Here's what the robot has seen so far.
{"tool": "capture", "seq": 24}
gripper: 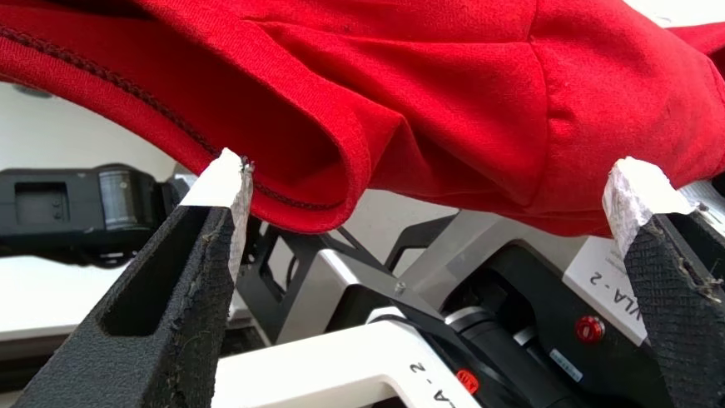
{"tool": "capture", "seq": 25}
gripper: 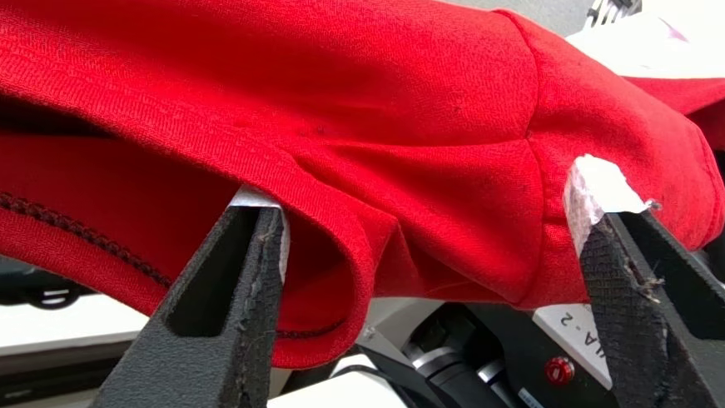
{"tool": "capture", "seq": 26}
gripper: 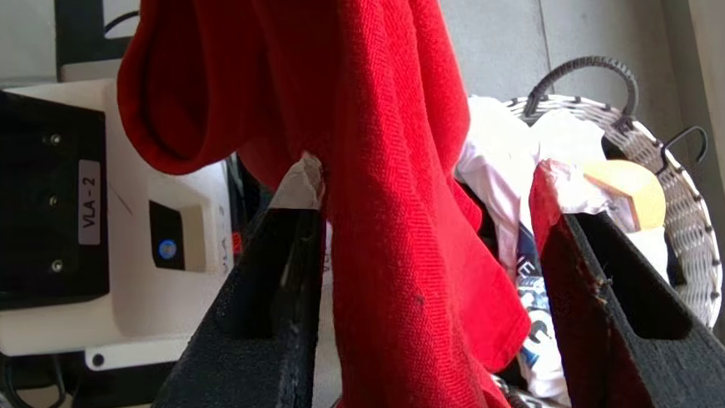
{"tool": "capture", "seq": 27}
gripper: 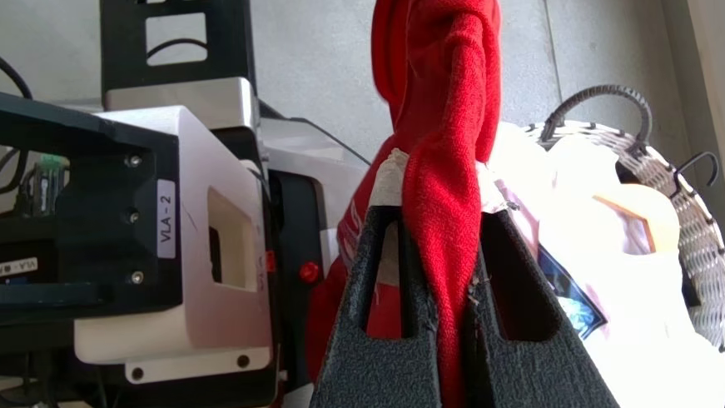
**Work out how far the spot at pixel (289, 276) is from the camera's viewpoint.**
28.5 inches

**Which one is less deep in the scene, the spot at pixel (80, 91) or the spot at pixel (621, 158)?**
the spot at pixel (621, 158)

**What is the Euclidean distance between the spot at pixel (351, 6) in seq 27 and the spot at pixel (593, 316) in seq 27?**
29.3 inches

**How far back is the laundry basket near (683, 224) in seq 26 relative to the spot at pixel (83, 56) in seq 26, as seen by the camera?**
4.6 inches

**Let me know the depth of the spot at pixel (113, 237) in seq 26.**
10.6 inches

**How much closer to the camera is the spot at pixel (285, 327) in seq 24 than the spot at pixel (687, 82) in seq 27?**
15.9 inches

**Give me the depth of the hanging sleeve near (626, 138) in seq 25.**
7.7 inches

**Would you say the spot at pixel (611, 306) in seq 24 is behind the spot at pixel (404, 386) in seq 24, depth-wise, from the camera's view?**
yes

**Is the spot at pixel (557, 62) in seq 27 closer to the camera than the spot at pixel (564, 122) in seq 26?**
no

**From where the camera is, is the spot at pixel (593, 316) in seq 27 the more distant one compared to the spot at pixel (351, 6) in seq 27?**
no

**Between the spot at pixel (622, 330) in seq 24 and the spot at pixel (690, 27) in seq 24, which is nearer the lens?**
the spot at pixel (690, 27) in seq 24

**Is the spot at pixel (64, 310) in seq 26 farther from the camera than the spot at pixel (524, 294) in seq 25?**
yes

